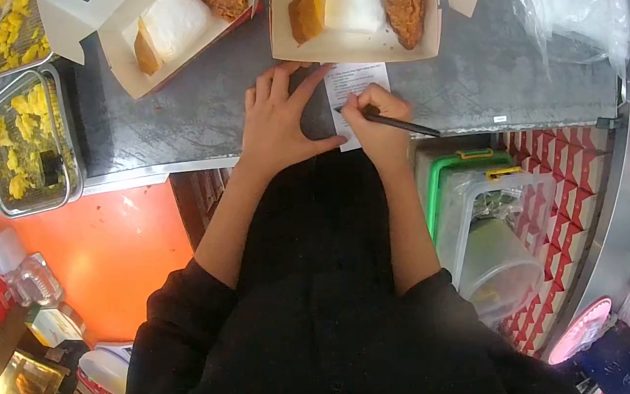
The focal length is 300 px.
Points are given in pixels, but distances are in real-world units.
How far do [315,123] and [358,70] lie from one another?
0.09 meters

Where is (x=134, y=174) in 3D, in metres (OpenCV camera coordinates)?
(-0.267, -0.028, 0.384)

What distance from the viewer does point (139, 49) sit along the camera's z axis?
0.965ft

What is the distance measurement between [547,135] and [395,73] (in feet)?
2.50

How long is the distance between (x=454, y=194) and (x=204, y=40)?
830mm

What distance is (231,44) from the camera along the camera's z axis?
0.33 m

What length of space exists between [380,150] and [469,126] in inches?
6.05

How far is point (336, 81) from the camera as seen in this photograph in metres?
0.35

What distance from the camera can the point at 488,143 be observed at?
3.596 ft

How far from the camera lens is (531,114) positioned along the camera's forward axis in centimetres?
36.2

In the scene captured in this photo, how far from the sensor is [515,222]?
960 mm

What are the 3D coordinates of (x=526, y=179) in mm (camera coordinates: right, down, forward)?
(634, -44, 740)

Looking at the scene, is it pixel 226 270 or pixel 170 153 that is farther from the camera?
pixel 170 153

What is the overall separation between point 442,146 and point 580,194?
62.3 centimetres

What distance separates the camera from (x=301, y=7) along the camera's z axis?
286 millimetres

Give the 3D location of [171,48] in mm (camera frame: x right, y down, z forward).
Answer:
(-169, -165, 286)

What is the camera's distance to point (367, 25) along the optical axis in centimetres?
28.7

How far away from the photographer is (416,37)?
0.970 feet

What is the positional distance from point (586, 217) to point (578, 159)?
17.4 cm
